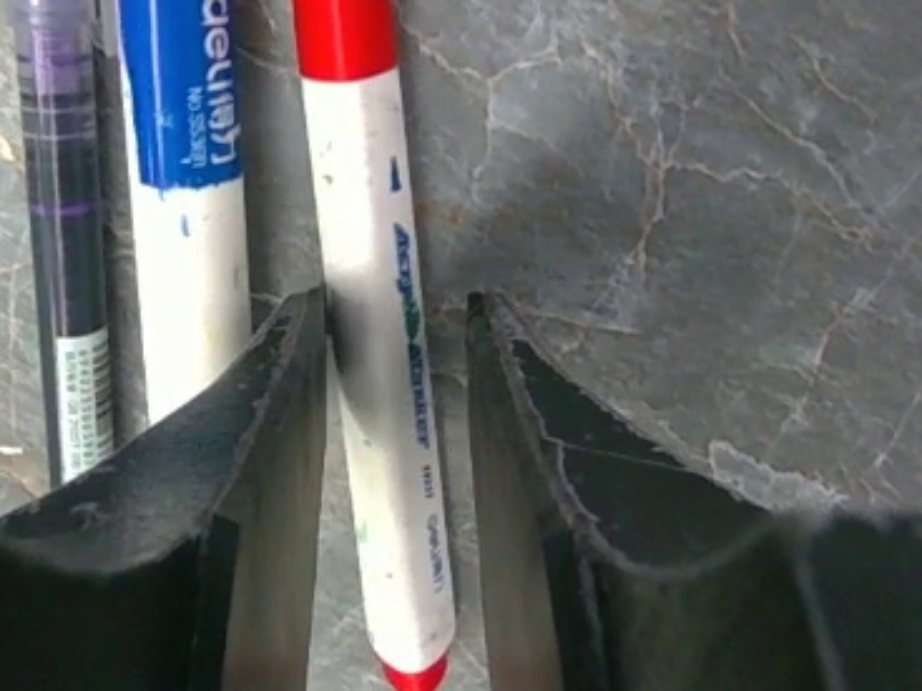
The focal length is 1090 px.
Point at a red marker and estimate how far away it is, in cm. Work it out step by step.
Position in the image: (360, 164)
Endpoints: (323, 268), (421, 258)
Span in the image = sqrt((421 - 323)^2 + (268 - 258)^2) = 99 px
Actual span ≈ 1.3 cm
Distance from the camera = focal length * actual span / span in the image = 1090 * 1.3 / 99 = 14.3 cm
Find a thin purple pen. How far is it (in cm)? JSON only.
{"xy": [59, 139], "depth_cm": 14.6}
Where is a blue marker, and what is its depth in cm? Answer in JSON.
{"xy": [179, 89], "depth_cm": 13.6}
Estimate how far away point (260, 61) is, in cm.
14.8
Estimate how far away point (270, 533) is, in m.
0.08
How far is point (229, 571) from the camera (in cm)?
6.5
